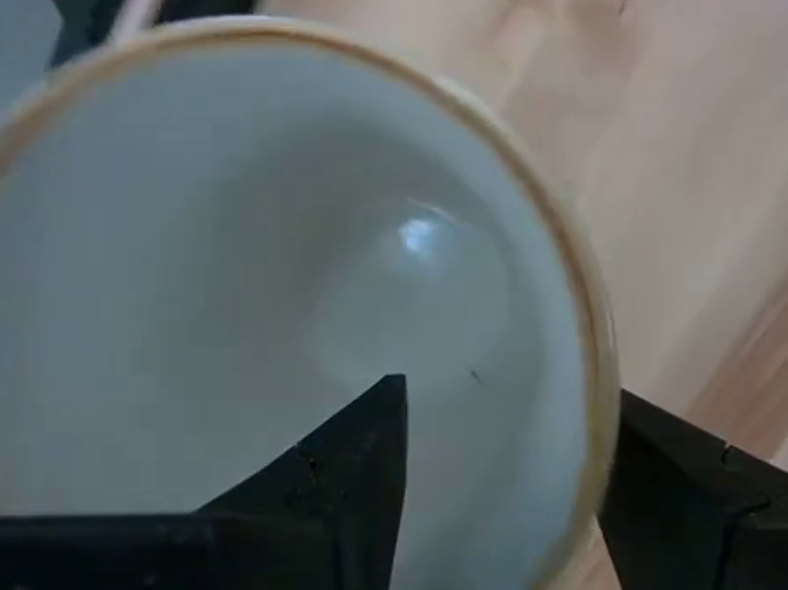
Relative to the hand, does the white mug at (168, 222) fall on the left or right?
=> left
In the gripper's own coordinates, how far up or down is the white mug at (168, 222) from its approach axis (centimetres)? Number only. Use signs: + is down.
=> -3.2
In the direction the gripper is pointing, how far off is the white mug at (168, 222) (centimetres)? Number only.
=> 1.1
